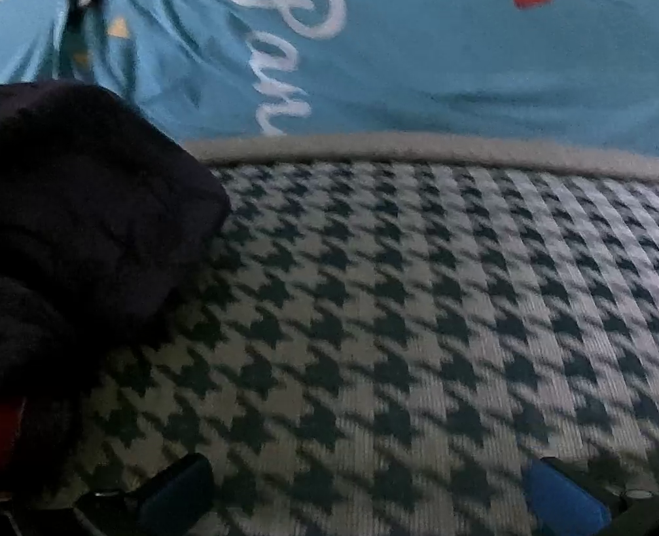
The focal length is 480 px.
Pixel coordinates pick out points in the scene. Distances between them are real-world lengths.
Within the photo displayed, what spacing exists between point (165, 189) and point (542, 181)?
8.57 inches

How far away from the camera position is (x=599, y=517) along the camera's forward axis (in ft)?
0.27

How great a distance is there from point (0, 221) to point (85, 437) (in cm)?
8.6

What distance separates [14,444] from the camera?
122 mm

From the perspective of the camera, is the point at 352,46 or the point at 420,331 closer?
the point at 420,331

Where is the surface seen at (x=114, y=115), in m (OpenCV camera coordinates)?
(-0.098, -0.072, 0.202)

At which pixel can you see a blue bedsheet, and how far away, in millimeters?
(432, 57), 313 millimeters

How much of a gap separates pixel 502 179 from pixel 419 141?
0.06 metres

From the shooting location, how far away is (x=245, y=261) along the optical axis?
0.23 meters

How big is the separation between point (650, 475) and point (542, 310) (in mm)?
83

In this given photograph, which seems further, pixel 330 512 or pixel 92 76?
pixel 92 76

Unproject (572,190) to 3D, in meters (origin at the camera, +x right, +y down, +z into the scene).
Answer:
(0.149, -0.053, 0.276)

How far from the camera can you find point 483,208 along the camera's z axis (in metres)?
0.26

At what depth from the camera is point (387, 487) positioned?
0.441ft

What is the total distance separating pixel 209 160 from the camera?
0.32 metres

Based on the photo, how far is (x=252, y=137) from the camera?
1.100 feet

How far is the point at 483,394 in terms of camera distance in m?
0.16

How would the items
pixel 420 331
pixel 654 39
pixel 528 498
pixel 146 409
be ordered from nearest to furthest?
pixel 528 498, pixel 146 409, pixel 420 331, pixel 654 39
